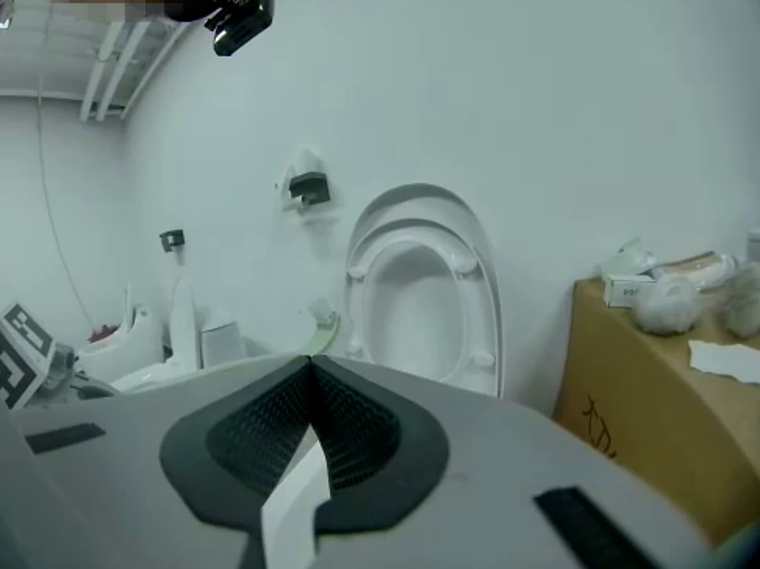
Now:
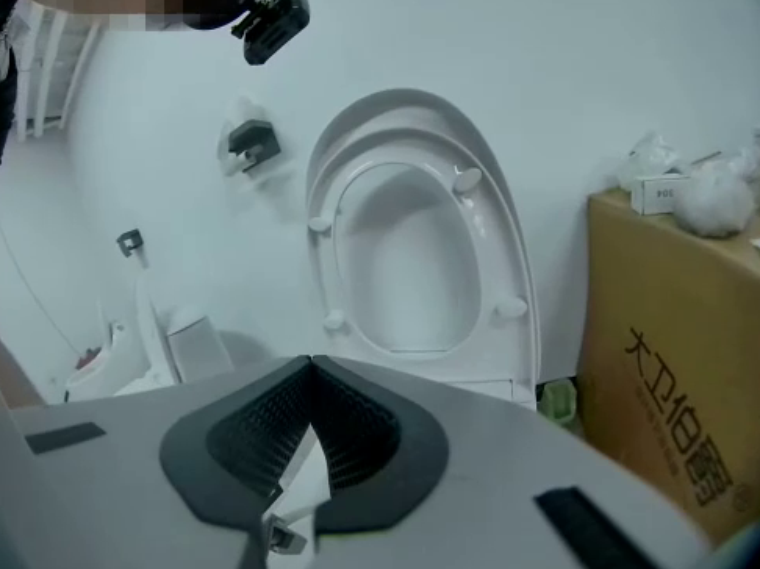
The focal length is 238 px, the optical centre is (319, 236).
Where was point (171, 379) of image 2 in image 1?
[193, 369]
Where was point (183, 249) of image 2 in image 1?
[224, 258]
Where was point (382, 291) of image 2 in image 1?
[392, 330]
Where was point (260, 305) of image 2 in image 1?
[284, 322]
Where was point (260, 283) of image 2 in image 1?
[288, 303]
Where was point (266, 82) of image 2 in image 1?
[322, 137]
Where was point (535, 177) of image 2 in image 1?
[532, 261]
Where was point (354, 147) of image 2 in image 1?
[393, 224]
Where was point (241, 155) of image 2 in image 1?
[298, 198]
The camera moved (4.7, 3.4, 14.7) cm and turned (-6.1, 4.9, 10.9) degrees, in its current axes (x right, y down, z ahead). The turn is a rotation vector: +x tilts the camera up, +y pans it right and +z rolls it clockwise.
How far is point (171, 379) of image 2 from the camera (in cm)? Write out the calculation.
Match in image 1: (193, 369)
Lens distortion: too large to triangulate
Depth ≈ 66.3 cm
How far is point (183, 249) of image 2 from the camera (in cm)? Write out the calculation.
Match in image 1: (224, 258)
Lens distortion: too large to triangulate
Depth ≈ 99.0 cm
